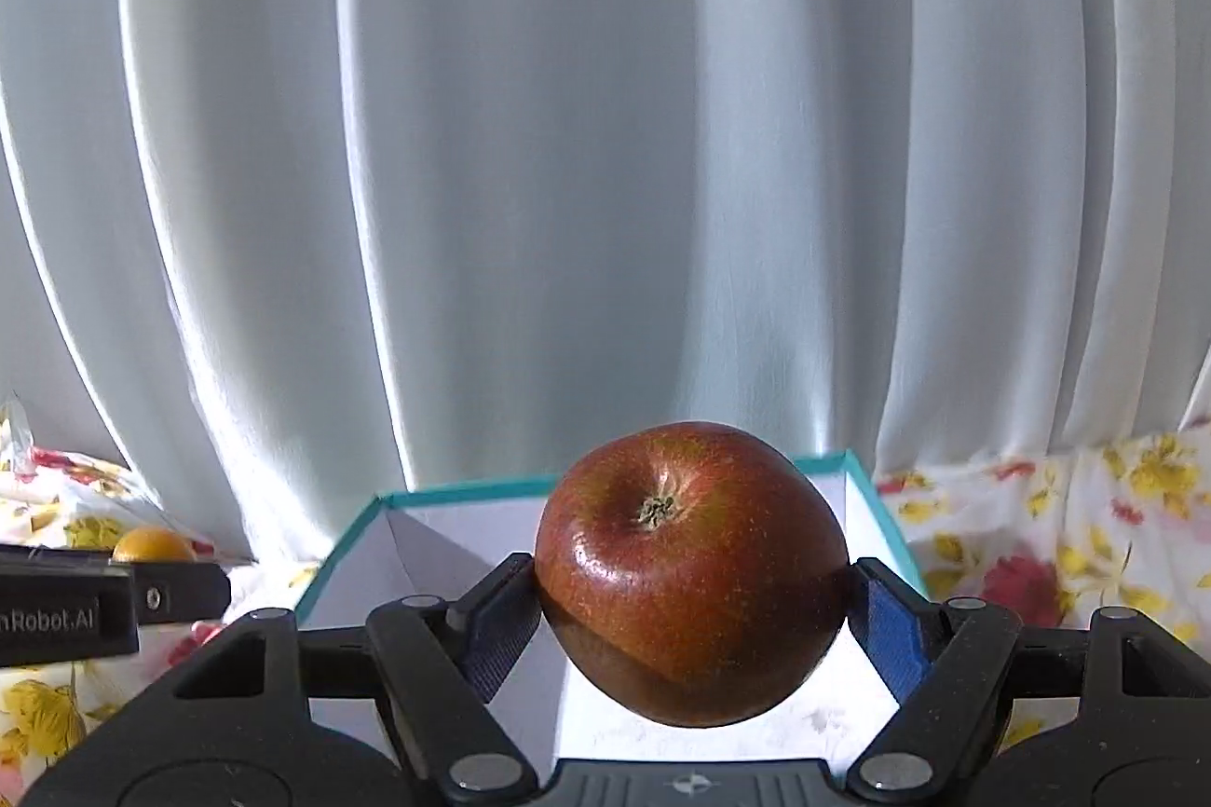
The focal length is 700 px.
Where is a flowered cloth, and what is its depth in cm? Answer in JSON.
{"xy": [1041, 545], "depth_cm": 42.9}
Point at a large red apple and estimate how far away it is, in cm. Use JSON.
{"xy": [689, 557], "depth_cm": 11.6}
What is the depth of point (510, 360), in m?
0.45
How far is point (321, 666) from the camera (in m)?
0.08
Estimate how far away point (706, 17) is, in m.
0.36
